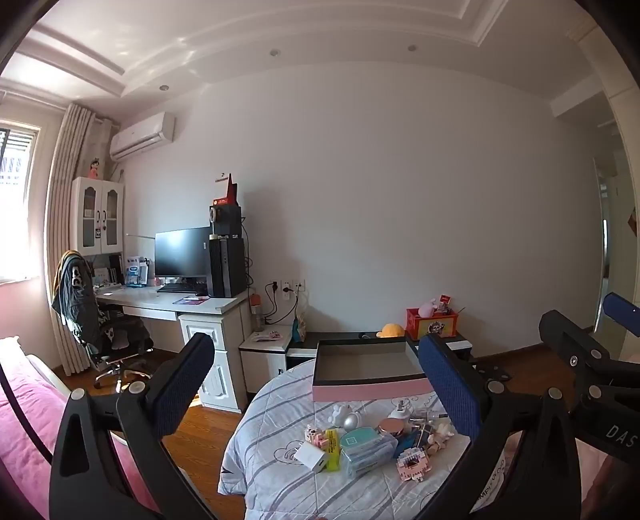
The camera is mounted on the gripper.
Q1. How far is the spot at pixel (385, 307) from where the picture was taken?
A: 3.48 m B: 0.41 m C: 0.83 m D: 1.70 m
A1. D: 1.70 m

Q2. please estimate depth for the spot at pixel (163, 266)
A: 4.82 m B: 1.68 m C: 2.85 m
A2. B: 1.68 m

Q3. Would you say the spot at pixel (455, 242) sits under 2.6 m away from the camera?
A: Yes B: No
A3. A: Yes

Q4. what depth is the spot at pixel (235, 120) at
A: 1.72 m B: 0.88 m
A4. A: 1.72 m

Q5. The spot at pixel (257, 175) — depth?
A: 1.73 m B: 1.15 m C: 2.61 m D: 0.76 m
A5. A: 1.73 m

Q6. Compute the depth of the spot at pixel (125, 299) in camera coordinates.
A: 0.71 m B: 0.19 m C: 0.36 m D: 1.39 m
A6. D: 1.39 m

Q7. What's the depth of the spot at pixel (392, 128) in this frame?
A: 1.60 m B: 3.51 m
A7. A: 1.60 m

